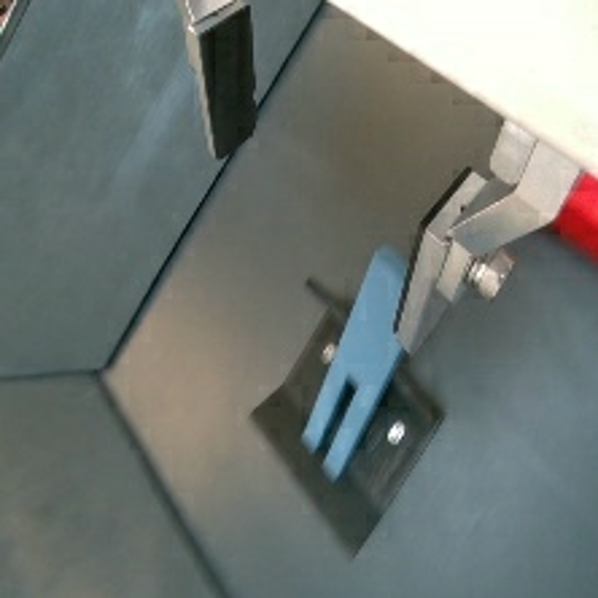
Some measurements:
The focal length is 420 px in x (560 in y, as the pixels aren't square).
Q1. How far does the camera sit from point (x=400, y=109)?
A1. 38.8 centimeters

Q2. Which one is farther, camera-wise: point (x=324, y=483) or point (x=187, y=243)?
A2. point (x=187, y=243)

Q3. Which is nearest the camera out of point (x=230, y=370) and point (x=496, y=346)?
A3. point (x=496, y=346)

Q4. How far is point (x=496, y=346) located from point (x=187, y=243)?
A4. 31.2 centimeters

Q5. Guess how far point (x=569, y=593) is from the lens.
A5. 29.7 centimeters

